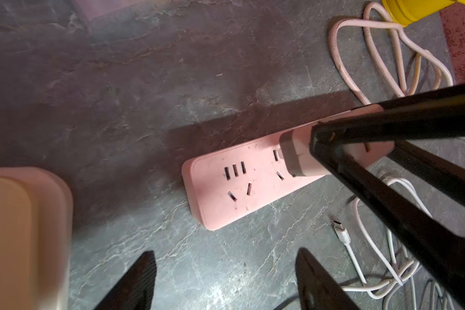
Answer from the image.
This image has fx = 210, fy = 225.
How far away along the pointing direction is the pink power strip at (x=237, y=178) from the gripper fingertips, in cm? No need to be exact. around 5 centimetres
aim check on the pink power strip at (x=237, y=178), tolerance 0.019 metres yes
